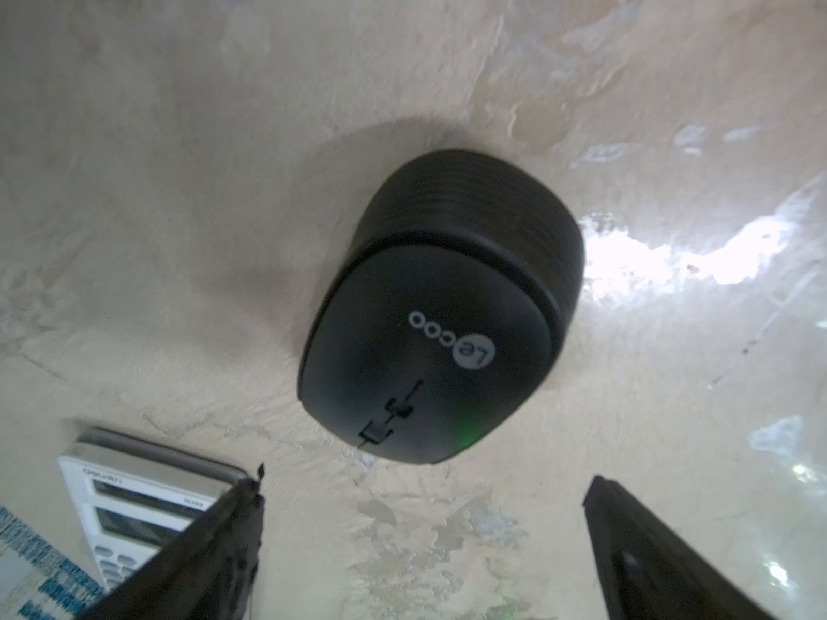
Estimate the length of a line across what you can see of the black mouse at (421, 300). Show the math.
True span ≈ 5.1 cm
Endpoints: (344, 265), (554, 361)
Span in the image = √((554 − 344)² + (361 − 265)²) = 231 px
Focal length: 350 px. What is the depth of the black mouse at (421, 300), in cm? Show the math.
Distance = focal length × true span ÷ span in the image = 350 × 5.1 ÷ 231 = 7.7 cm
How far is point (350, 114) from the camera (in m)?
0.085
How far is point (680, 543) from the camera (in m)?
0.070
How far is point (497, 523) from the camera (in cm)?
15.0
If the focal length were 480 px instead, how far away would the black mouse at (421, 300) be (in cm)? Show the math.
Distance = focal length × true span ÷ span in the image = 480 × 5.1 ÷ 231 = 10.6 cm
